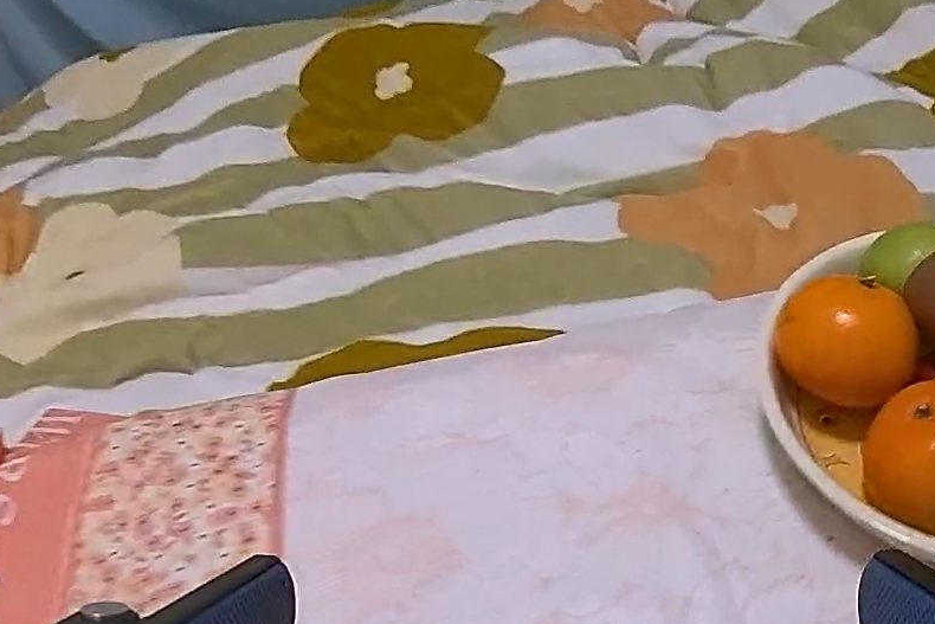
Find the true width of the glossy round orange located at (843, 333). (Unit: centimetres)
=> 6 centimetres
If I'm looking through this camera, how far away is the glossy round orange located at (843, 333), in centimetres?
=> 34 centimetres
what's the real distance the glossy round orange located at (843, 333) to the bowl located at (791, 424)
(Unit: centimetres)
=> 4 centimetres
